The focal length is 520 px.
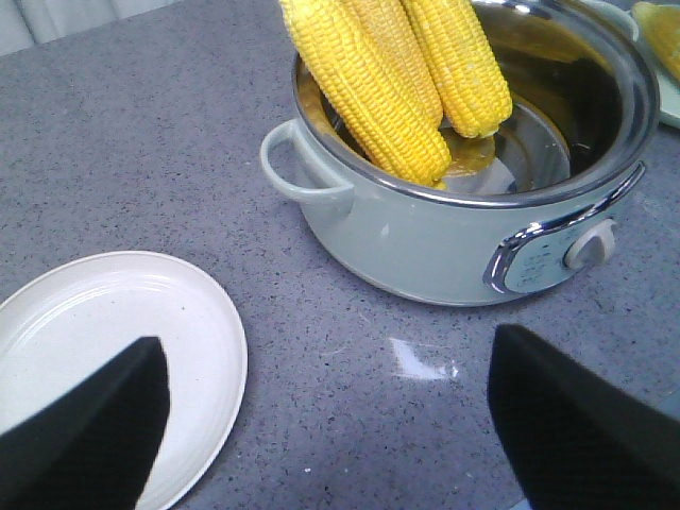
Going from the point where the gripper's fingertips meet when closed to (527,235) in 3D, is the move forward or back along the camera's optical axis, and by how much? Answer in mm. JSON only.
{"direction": "forward", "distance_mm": 187}

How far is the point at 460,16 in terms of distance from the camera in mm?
392

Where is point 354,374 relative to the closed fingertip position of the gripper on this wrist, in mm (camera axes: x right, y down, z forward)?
(17, 72, 256)

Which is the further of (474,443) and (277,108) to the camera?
(277,108)

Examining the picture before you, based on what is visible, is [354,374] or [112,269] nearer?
[354,374]

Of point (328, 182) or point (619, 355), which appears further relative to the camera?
point (619, 355)

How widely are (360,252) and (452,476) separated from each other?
0.154m

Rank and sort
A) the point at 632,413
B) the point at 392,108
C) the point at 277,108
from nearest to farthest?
the point at 632,413 < the point at 392,108 < the point at 277,108

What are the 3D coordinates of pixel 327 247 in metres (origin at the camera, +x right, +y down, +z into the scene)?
(-0.001, 0.012, 0.396)

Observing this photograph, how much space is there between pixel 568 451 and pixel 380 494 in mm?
276

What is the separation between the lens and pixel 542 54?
1.391ft

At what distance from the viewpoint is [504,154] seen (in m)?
0.456

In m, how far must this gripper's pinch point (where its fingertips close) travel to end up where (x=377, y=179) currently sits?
0.198

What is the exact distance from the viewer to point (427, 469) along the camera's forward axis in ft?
1.115

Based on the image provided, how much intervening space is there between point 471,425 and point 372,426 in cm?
6.6

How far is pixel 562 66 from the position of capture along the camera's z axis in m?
0.414

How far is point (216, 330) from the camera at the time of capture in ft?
1.253

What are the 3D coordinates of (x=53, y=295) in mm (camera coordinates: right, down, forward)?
(-206, 48, 396)

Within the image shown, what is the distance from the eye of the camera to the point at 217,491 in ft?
1.095

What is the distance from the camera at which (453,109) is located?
41.7 cm

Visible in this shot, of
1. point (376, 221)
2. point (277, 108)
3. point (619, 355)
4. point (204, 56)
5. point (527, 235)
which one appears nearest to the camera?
point (527, 235)

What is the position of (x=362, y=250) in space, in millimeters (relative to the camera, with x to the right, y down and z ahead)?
(23, 13, 360)

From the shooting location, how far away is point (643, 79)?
0.356 m

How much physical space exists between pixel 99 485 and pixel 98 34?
0.651 m

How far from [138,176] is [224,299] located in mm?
179

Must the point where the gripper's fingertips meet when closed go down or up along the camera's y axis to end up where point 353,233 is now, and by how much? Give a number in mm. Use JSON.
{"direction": "up", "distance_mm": 29}

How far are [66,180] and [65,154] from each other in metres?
0.035
